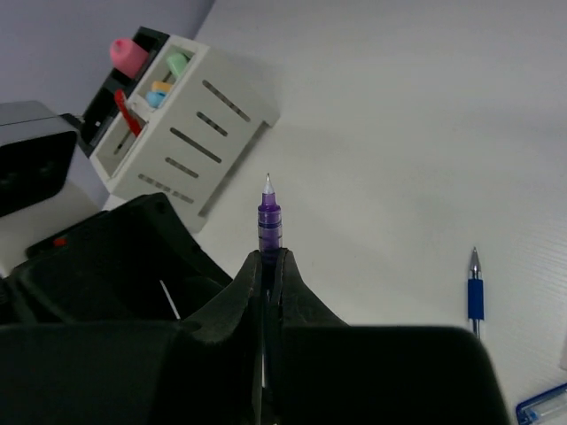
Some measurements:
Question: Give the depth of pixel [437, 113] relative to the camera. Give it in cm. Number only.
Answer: 33.0

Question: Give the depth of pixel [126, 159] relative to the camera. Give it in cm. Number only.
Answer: 37.1

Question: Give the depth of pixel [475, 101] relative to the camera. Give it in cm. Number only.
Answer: 31.3

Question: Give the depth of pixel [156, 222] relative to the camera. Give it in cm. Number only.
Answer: 18.6

